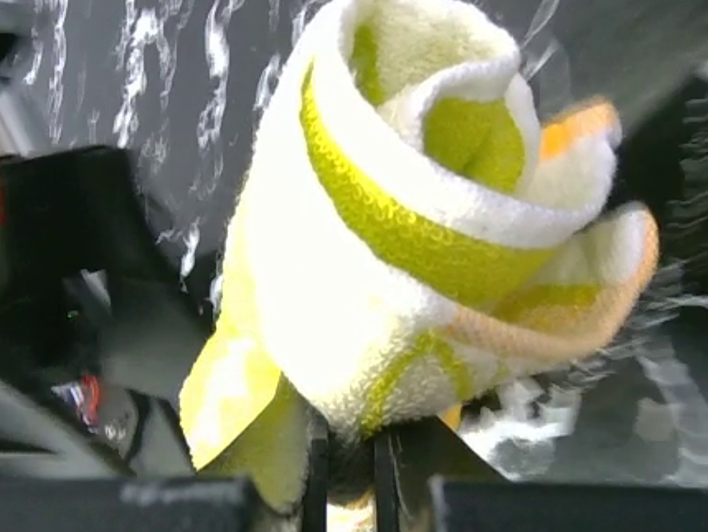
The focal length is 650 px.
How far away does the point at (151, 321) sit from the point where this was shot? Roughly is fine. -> About 25 centimetres.
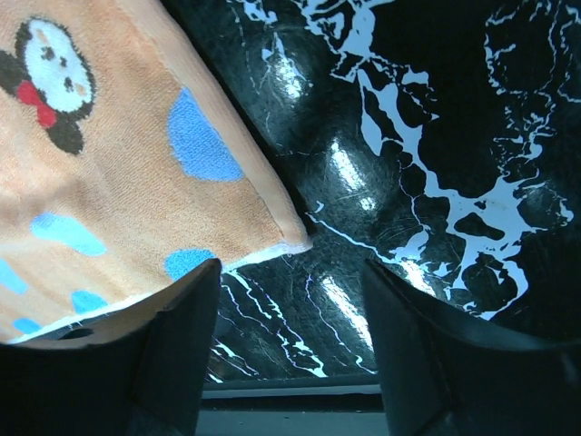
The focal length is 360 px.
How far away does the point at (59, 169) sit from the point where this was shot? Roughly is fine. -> About 19 centimetres.
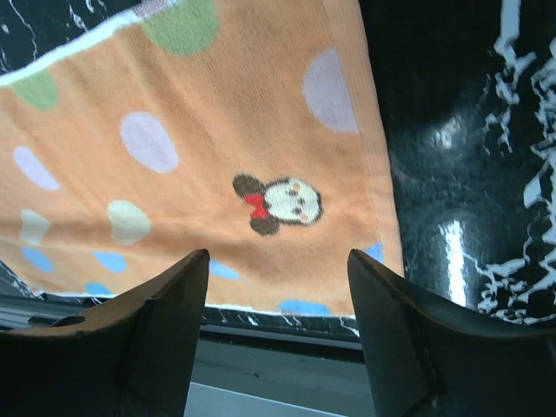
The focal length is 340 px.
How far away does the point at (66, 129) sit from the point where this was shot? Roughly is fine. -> About 24 centimetres.
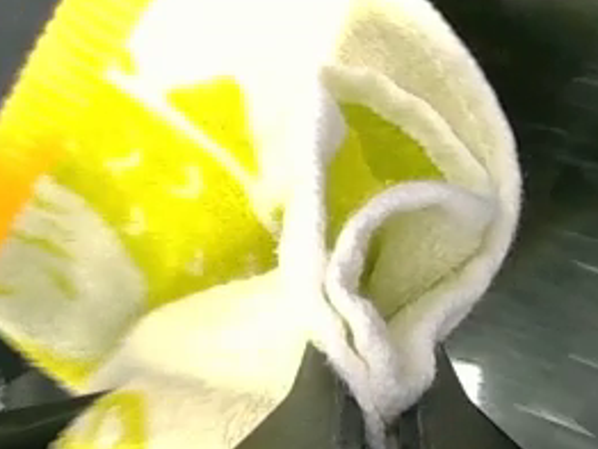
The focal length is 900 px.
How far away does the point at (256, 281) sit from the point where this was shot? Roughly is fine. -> About 19 centimetres.
